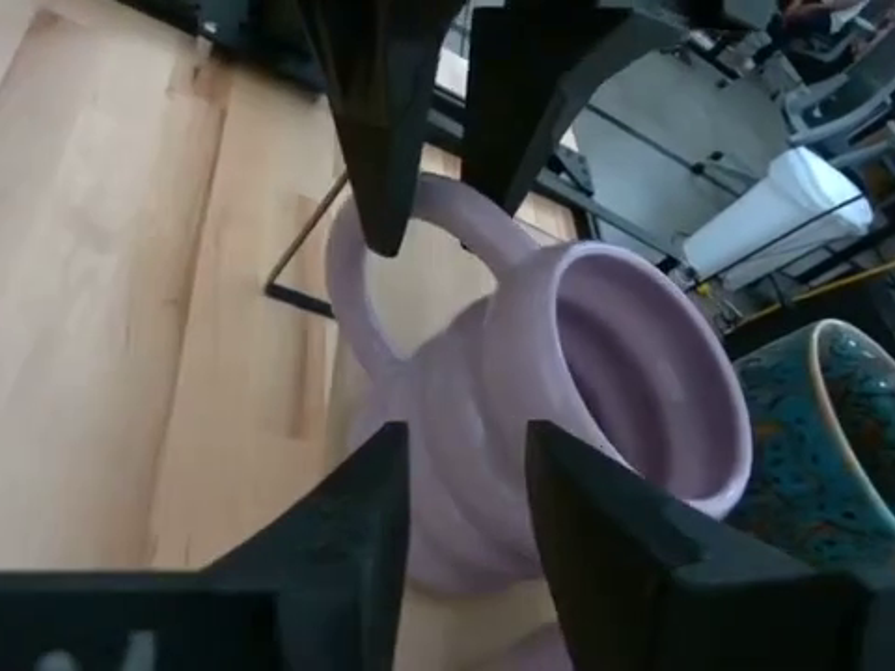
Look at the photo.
- How would the gripper need to translate, in its own coordinates, for its tips to touch the handle?
- 0.1 cm left, then 3.1 cm up, then 7.7 cm forward
- displacement to the blue mug seen at (862, 500), fingertip origin, gripper axes
- 12.1 cm right, then 5.1 cm down, then 5.4 cm forward
- How much reach is still needed along the approach axis to get level with the ribbed lavender mug seen at (584, 351)?
- 8.4 cm
- I'm aiming for the ribbed lavender mug seen at (584, 351): left or right from here?
- right
